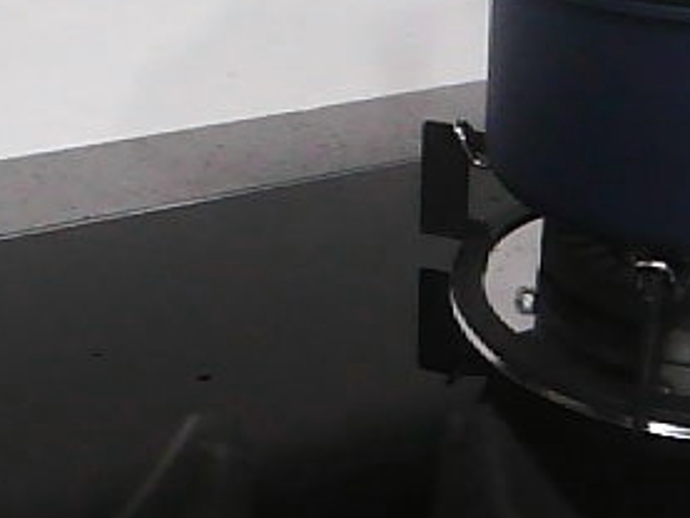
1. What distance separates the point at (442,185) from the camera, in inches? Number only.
19.2
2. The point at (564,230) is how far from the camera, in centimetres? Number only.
42.0
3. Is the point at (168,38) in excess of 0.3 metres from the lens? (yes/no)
Yes
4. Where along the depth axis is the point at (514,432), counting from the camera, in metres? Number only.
0.414
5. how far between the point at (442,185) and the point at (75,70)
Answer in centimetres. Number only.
21.5
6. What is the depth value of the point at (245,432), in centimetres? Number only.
42.1
